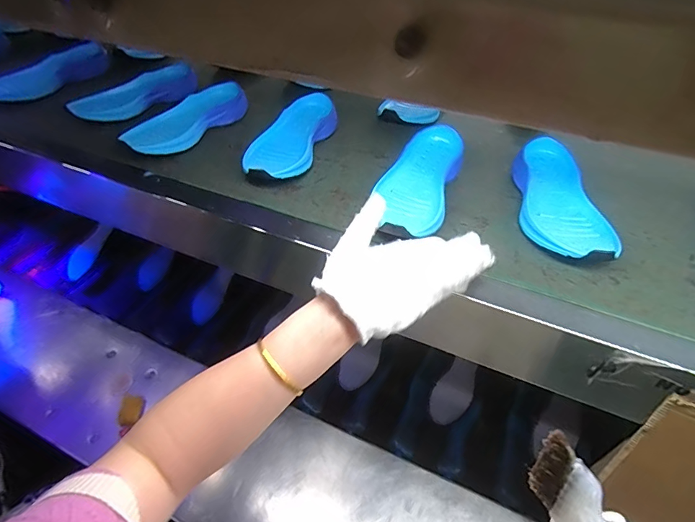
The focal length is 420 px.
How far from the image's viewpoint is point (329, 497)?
67.8cm

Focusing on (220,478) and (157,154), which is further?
(220,478)

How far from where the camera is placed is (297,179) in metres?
0.583

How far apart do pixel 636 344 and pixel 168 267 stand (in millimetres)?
1011

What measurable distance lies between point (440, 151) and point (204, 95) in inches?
15.87

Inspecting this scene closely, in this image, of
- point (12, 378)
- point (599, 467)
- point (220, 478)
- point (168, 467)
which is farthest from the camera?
point (12, 378)

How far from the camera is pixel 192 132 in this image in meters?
0.662

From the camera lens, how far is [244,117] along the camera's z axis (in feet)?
2.378

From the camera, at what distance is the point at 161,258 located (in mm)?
1094

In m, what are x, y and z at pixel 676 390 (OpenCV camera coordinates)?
(0.294, 0.116, 0.378)

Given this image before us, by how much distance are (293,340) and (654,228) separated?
461 mm

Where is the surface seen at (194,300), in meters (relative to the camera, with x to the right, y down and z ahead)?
(-0.371, 0.095, 1.024)

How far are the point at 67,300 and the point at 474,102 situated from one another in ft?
3.702

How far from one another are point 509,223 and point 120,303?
965mm

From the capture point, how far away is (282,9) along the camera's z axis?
0.726 feet

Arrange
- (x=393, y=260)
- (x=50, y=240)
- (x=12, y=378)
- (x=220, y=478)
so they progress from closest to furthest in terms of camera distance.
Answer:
(x=393, y=260) < (x=220, y=478) < (x=12, y=378) < (x=50, y=240)

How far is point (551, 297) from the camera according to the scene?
42.6cm

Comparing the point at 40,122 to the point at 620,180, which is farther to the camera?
the point at 40,122

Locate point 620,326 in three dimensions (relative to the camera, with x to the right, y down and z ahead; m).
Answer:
(0.255, 0.062, 0.396)

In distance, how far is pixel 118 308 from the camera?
3.513ft

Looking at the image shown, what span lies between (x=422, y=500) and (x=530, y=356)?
13.09 inches

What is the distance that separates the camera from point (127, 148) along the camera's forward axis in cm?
61.8

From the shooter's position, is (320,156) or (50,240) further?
(50,240)
